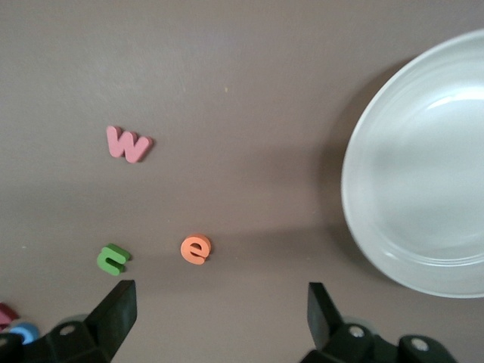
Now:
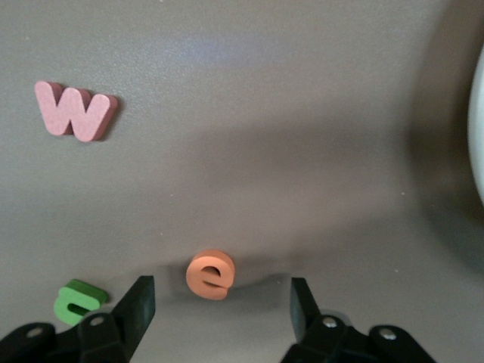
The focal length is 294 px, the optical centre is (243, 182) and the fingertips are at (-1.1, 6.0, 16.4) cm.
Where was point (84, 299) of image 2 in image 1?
[116, 256]
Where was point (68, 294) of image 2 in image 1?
[107, 252]
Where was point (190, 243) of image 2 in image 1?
[185, 228]
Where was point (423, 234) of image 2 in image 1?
[322, 237]
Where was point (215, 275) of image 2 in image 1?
[198, 249]
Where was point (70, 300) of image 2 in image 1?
[108, 256]
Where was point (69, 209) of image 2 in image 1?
[114, 200]
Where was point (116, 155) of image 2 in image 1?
[147, 172]
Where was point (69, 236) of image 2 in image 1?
[112, 216]
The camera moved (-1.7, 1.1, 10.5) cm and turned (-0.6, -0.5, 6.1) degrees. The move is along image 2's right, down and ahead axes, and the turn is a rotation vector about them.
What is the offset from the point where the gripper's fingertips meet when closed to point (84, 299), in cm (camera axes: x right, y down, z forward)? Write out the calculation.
Match in image 1: (116, 256)
Lens distortion: small
With the camera's turn undone = (116, 256) rotated by (0.6, 0.5, -6.1) degrees = (128, 265)
Disparity in x = 128 - 84 = 44 px
Pixels from centre = 128 - 243 = -115 px
Depth = (focal length × move right - pixels from centre × move ahead) / disparity = (294 × (-1.7) - (-115) × 10.5) / 44 = (-499.8 - (-1207.5)) / 44 = 707.7 / 44 = 16.1 cm
Right of the camera ≈ -8.9 cm
Down from the camera ≈ 6.5 cm
Offset = (right, down, depth) - fingertips = (-8.9, 6.5, 16.1) - (-1.1, 6.0, 16.4) = (-7.8, 0.5, -0.3) cm
Would closing now pinch that exact spot? no
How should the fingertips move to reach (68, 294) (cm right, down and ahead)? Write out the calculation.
Match in image 1: (107, 252)
Lens distortion: small
With the camera's turn undone = (107, 252) rotated by (0.6, 0.5, -6.1) degrees = (118, 262)
Disparity in x = 118 - 68 = 50 px
Pixels from centre = 118 - 243 = -125 px
Depth = (focal length × move right - pixels from centre × move ahead) / disparity = (294 × (-1.7) - (-125) × 10.5) / 50 = (-499.8 - (-1312.5)) / 50 = 812.7 / 50 = 16.3 cm
Right of the camera ≈ -9.9 cm
Down from the camera ≈ 6.3 cm
Offset = (right, down, depth) - fingertips = (-9.9, 6.3, 16.3) - (-1.1, 6.0, 16.4) = (-8.8, 0.3, -0.1) cm
Would closing now pinch that exact spot? no
